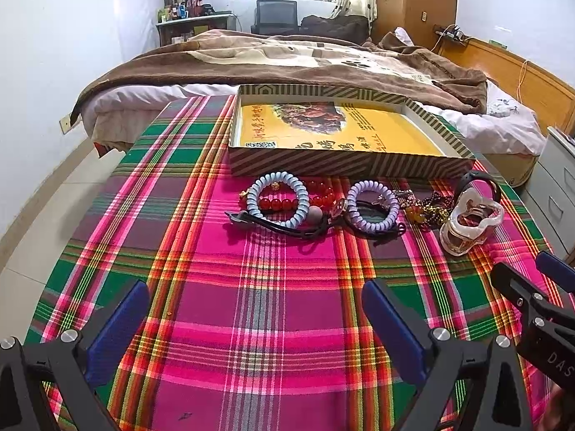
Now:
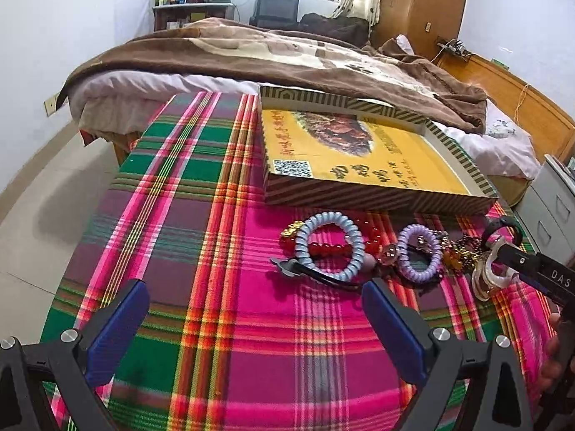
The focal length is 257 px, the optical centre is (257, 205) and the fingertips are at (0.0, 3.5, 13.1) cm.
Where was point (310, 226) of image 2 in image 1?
[260, 184]
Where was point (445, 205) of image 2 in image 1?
[412, 167]
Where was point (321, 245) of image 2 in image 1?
[270, 200]
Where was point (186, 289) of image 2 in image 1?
[158, 238]
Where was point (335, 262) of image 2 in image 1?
[286, 215]
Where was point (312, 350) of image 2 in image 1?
[254, 284]
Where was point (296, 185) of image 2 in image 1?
[252, 156]
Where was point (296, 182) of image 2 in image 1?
[251, 152]
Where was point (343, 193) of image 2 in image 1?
[296, 159]
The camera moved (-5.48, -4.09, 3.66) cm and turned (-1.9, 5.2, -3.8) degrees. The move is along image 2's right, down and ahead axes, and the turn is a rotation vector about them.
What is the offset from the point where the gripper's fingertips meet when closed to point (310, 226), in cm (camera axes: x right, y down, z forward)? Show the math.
In image 1: (260, 184)
Lens distortion: small
With the camera's turn undone = (260, 184) rotated by (1.9, -5.2, 3.8) degrees = (238, 175)
Shift in x = 238 − 310 = -72 px
Pixels from centre = 238 − 257 = -19 px
Depth = (focal length × move right − pixels from centre × move ahead) ÷ shift = (257 × (-5.48) − (-19) × 3.66) ÷ (-72) = (-1408.36 − (-69.54)) ÷ (-72) = -1338.82 ÷ (-72) = 18.6 cm
Right of the camera = (x − centre x) × depth ÷ focal length = (310 − 257) × 18.6 ÷ 257 = 3.8 cm
Down from the camera = (y − centre y) × depth ÷ focal length = (226 − 205) × 18.6 ÷ 257 = 1.5 cm
From the fingertips = (right, down, depth) − fingertips = (3.8, 1.5, 18.6) − (0.0, 3.5, 13.1) = (3.8, -2.0, 5.5) cm
Is that point where the fingertips would close? no
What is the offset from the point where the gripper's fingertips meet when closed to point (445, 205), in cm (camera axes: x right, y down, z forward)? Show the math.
In image 1: (412, 167)
Lens distortion: too large to triangulate
Depth by eye ≈ 23.0 cm
Right of the camera ≈ 21.0 cm
Down from the camera ≈ 0.0 cm
From the fingertips = (right, down, depth) − fingertips = (21.0, 0.0, 23.0) − (0.0, 3.5, 13.1) = (21.0, -3.5, 9.9) cm
Is that point where the fingertips would close? no
